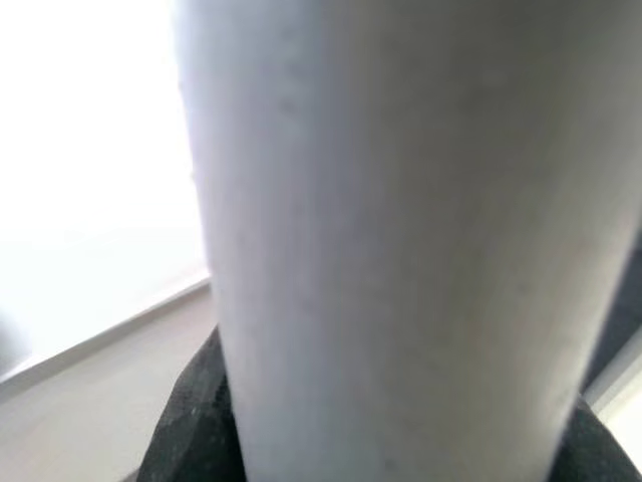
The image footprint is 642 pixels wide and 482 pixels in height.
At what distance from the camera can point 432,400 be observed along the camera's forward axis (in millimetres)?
48

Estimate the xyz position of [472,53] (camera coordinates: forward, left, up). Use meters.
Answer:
(0.033, -0.012, 0.015)

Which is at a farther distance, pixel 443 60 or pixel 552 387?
pixel 552 387

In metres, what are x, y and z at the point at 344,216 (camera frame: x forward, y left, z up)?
(0.039, -0.002, 0.002)

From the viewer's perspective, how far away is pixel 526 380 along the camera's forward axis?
52 mm

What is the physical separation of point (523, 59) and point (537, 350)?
0.03 meters

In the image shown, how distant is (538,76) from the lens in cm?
3.4

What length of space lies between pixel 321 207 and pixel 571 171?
2.4 cm

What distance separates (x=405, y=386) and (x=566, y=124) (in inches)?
1.21

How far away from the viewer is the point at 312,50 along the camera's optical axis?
35mm

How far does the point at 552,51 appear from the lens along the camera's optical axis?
0.111 ft

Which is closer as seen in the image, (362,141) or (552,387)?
(362,141)

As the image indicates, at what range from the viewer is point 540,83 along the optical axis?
0.112ft

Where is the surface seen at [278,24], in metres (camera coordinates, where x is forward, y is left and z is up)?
(0.035, 0.003, 0.018)

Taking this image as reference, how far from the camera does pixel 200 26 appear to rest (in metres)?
0.04

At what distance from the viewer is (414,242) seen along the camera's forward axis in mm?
39

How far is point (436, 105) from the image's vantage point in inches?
1.34
